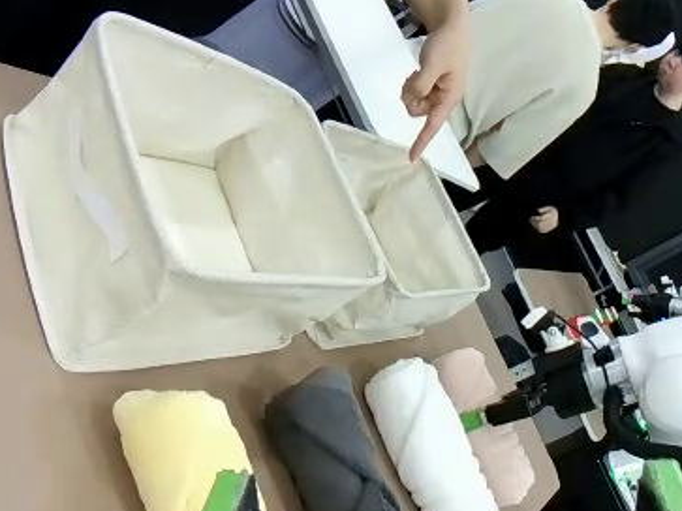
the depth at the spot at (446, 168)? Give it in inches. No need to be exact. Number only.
61
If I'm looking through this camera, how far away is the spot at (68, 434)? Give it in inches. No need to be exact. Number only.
16
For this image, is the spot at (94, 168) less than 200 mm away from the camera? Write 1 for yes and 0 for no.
0
